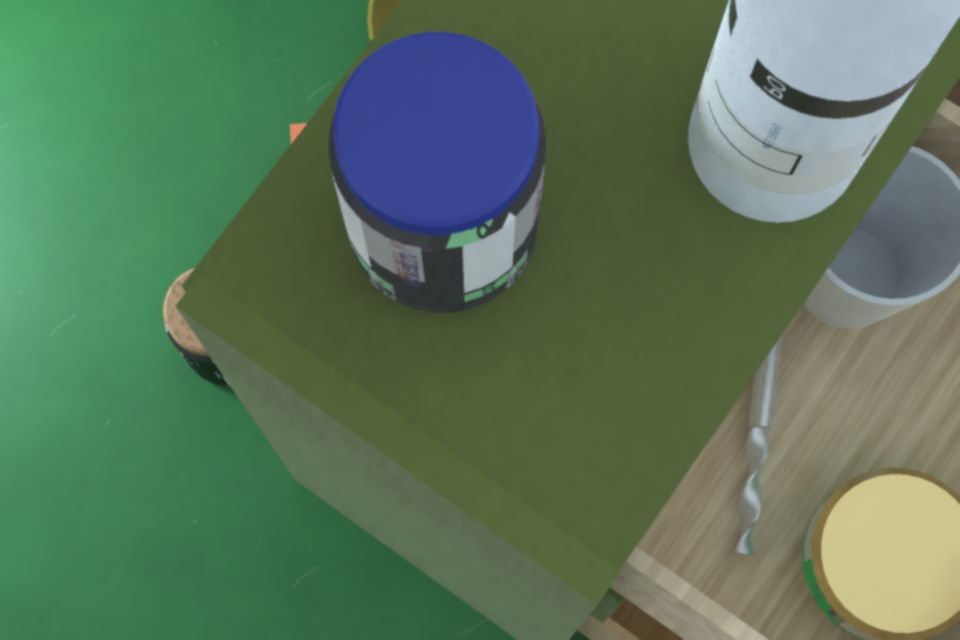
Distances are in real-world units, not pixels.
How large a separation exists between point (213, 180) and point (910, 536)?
0.640m

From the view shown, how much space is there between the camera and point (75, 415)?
1.278 meters

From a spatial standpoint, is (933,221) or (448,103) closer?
(448,103)

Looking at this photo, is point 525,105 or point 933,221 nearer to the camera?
point 525,105

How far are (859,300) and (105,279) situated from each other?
64.7 cm

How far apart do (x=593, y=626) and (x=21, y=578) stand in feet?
1.347

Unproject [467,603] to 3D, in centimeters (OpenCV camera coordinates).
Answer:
(-0.9, 19.7, 124.3)

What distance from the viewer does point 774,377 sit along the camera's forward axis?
3.000 feet

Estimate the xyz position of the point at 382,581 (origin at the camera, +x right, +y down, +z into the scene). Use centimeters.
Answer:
(-6.8, 18.3, 125.0)

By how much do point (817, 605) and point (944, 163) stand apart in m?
0.228

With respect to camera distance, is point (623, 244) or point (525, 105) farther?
point (623, 244)

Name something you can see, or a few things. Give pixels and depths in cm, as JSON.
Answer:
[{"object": "can", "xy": [886, 555], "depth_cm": 86.9}, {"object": "jar", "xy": [439, 170], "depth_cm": 64.8}]

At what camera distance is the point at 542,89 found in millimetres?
790

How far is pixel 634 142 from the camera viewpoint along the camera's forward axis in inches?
30.86

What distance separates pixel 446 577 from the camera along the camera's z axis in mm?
1152

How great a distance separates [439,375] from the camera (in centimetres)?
76.0

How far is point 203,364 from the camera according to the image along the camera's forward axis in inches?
47.60

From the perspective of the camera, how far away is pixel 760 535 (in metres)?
0.906
